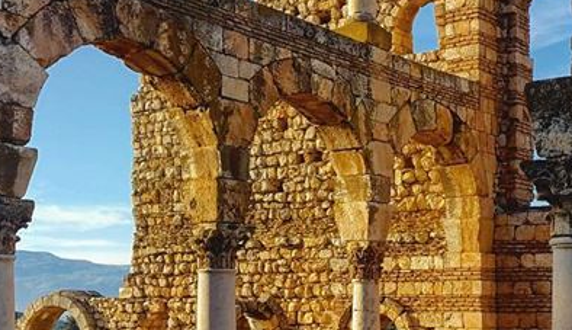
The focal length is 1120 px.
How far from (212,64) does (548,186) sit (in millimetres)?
5792

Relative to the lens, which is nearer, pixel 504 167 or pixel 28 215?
pixel 28 215

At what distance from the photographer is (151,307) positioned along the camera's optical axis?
68.8 ft

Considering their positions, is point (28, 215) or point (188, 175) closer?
point (28, 215)

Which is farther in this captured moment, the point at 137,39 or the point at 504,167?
the point at 504,167

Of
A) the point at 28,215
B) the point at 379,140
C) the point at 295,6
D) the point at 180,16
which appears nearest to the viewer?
the point at 28,215

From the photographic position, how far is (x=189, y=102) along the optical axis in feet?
38.1

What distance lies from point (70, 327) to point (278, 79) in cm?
3959

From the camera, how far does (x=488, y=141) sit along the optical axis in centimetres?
1665

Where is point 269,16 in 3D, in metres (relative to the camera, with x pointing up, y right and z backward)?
(1.64, -0.18, -12.48)

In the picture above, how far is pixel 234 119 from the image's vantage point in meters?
11.8

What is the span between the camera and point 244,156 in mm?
11869

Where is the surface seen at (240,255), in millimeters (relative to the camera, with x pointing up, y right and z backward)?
(-1561, -785, -19726)

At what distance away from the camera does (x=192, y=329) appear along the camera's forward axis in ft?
66.3

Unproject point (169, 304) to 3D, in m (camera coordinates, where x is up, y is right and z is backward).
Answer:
(-2.54, -2.11, -20.86)

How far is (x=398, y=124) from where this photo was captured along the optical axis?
14.5 meters

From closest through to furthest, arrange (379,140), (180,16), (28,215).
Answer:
(28,215) < (180,16) < (379,140)

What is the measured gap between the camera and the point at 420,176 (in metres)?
17.8

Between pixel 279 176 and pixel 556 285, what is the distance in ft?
42.6

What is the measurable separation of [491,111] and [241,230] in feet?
21.2

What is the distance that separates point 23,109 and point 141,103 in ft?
40.7

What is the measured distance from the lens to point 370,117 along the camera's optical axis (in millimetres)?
13984

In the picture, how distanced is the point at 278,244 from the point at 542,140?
12.7 m
